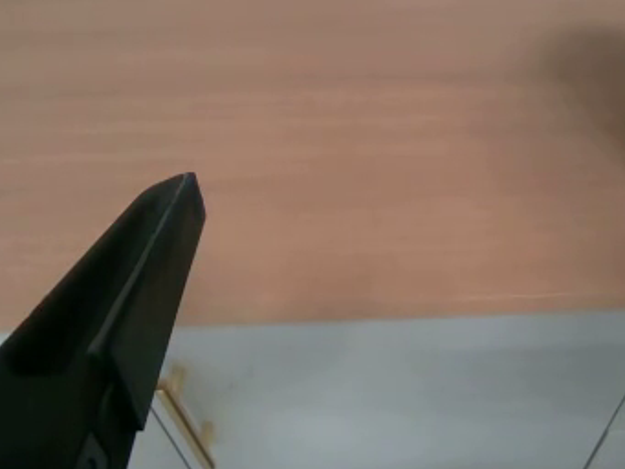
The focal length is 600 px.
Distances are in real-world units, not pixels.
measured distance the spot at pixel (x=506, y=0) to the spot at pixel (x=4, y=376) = 0.629 m
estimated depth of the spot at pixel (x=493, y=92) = 0.480 m
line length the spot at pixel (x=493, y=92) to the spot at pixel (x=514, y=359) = 0.222 m
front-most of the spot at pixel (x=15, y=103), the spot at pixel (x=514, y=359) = The spot at pixel (x=514, y=359)
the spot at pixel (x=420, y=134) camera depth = 0.446 m
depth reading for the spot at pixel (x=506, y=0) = 0.595 m
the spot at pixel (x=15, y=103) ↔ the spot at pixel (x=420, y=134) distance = 0.343 m
